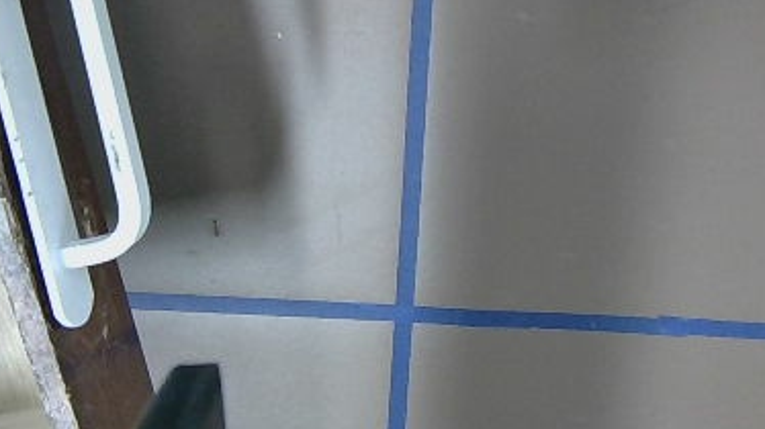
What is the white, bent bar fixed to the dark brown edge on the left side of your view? A white handle
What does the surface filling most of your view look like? A flat, plain grey surface
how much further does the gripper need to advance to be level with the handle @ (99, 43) 15.6 cm.
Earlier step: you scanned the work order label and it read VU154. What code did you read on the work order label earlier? VU154
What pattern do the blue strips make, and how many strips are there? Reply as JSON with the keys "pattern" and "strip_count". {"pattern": "cross", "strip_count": 2}
